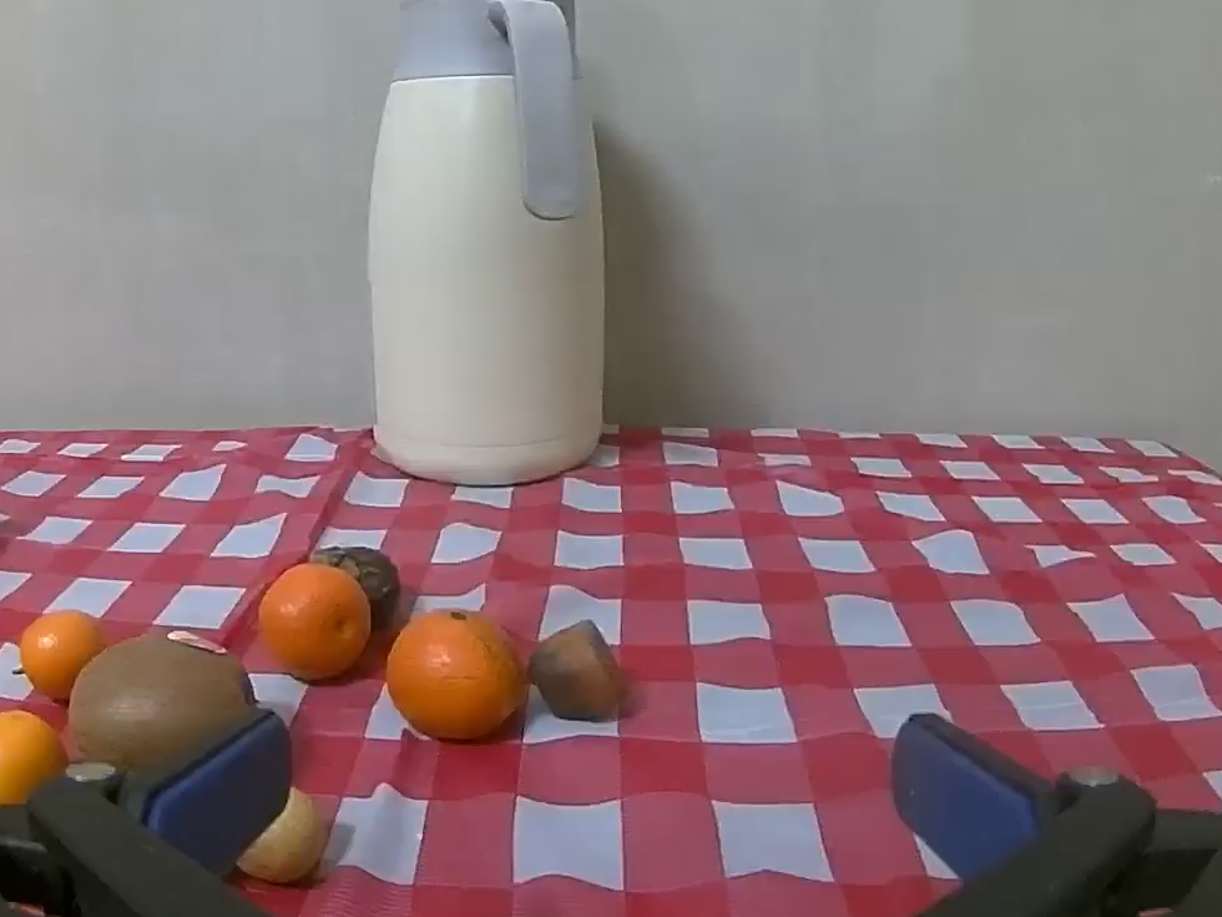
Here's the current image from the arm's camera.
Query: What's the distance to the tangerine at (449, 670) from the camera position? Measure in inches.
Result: 11 in or so.
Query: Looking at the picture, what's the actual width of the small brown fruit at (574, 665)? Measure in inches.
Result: 1 in wide.
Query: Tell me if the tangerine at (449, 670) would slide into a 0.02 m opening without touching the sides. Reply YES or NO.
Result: NO
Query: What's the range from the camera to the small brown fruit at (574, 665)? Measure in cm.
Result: Around 28 cm.
